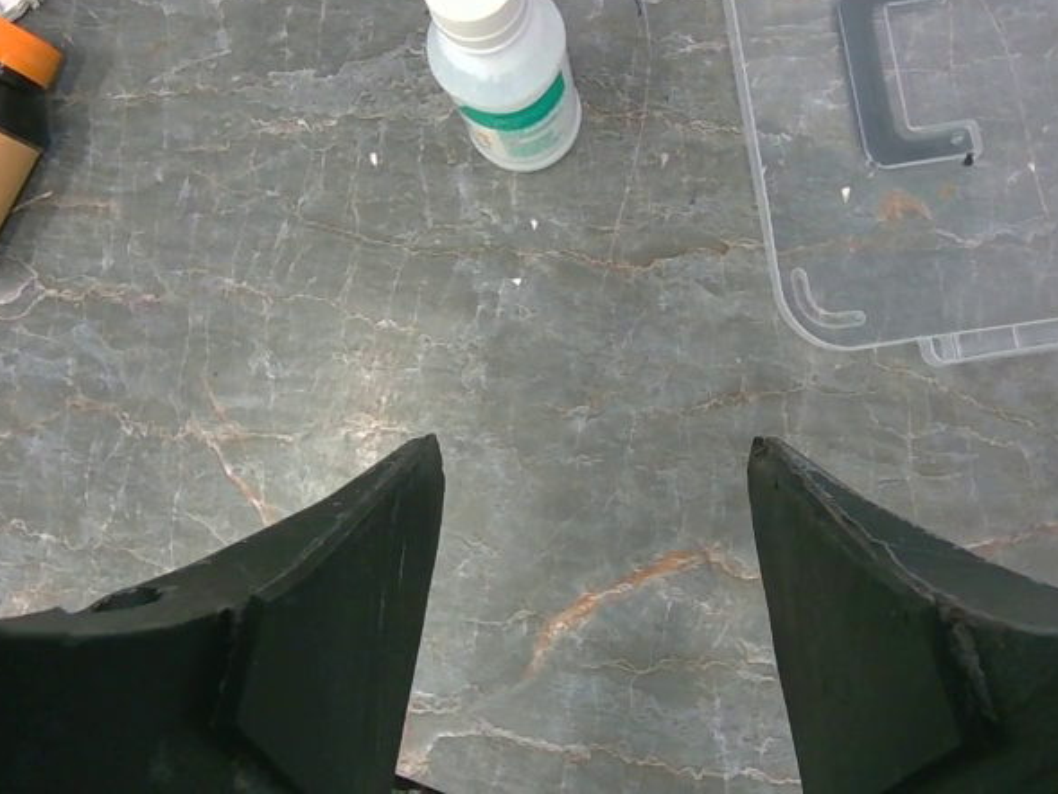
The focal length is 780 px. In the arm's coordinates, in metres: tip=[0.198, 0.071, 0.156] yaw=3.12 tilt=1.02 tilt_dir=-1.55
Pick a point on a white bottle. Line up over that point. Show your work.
White bottle: at (496, 44)
Where the gripper would land: (622, 458)
Error right in the picture ≈ -0.034 m
Error up in the picture ≈ 0.121 m
Picture right, in the arm's axes = (cos(yaw), sin(yaw)) = (cos(3.12), sin(3.12)) = (-1.000, 0.022)
Picture up, in the arm's axes = (-sin(yaw), cos(yaw)) = (-0.022, -1.000)
Move = error right × picture right + error up × picture up = -0.034 × (-1.000, 0.022) + 0.121 × (-0.022, -1.000) = (0.031, -0.122) m
Target = tip + move = (0.198, 0.071) + (0.031, -0.122) = (0.229, -0.051) m
Distance to move = √(0.031² + (-0.122)²) = 0.126 m
Lined up already (within 0.02 m)? 0.126 ≥ 0.02, so no
